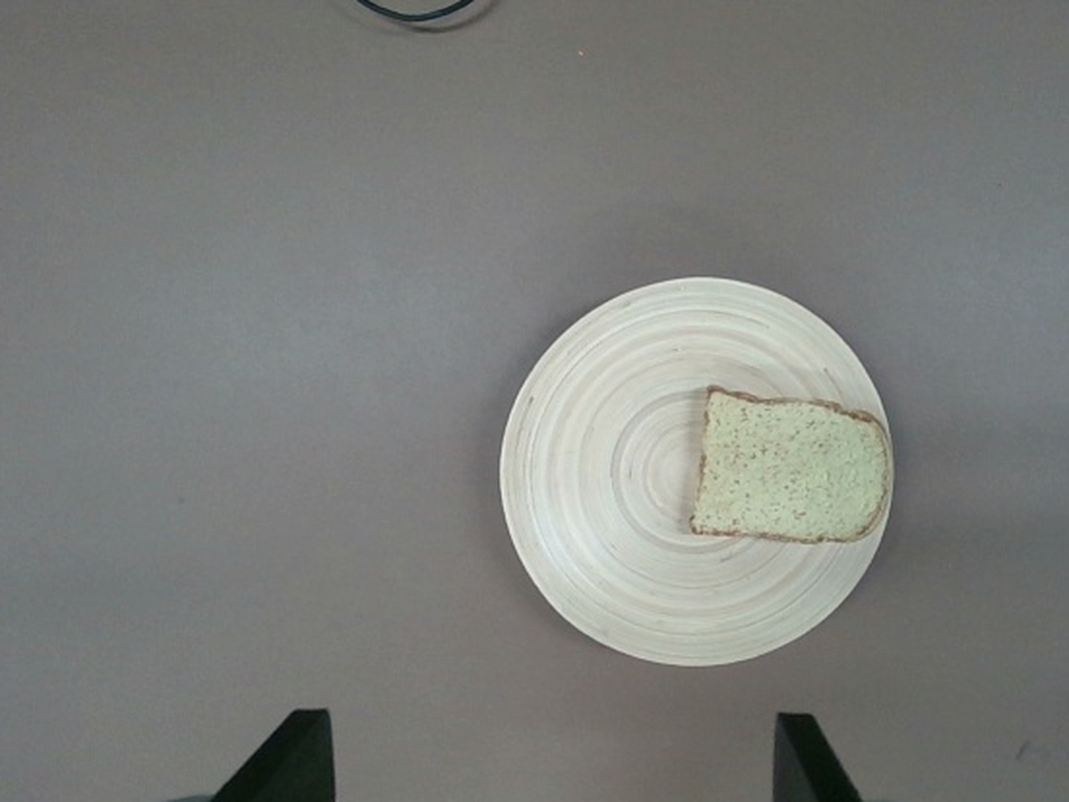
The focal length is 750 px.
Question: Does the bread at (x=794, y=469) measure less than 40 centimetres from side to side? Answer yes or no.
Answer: yes

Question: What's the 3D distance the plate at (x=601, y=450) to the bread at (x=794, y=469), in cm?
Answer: 15.3 centimetres

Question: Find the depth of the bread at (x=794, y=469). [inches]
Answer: 22.9 inches

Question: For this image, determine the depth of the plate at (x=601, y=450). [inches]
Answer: 24.0 inches

